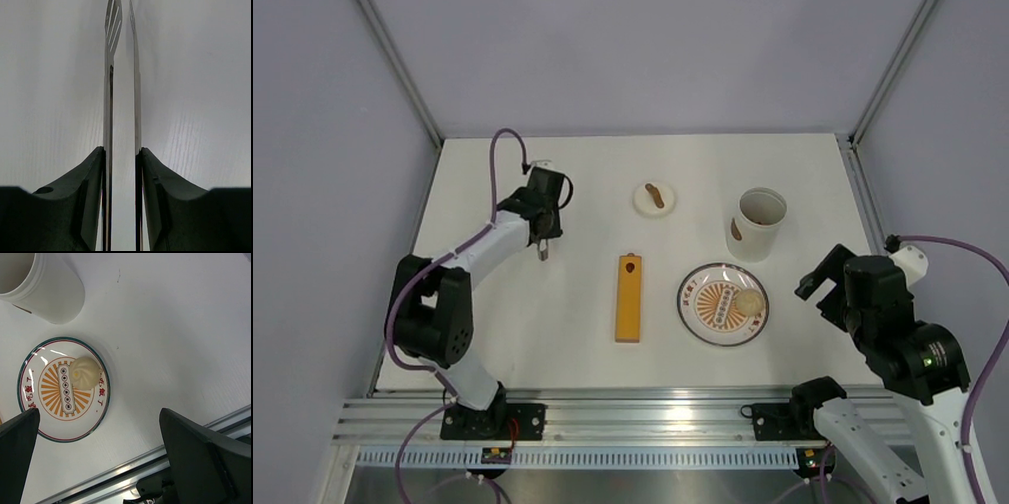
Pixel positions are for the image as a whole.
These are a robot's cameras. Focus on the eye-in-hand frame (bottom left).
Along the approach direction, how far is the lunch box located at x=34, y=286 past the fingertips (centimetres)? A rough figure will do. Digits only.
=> 21
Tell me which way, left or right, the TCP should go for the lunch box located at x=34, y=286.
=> left
